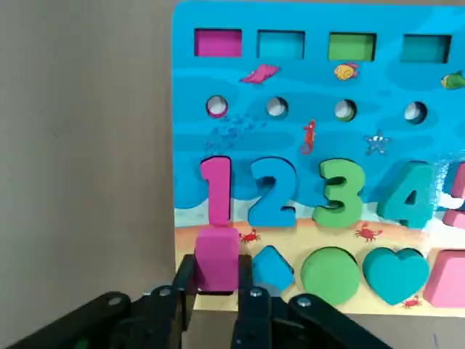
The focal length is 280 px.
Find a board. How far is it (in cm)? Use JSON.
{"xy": [318, 121], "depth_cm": 15.4}
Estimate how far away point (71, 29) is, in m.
0.151
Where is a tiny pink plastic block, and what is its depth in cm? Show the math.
Pixel: (216, 243)
Opposite edges: (216, 227), (216, 291)
Size in the image = 291 − 227 = 64 px
True size ≈ 3.4 cm
Distance from the camera = focal length × true size ÷ size in the image = 280 × 3.4 ÷ 64 = 14.9 cm
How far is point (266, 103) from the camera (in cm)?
15.2
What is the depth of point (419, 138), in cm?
15.5
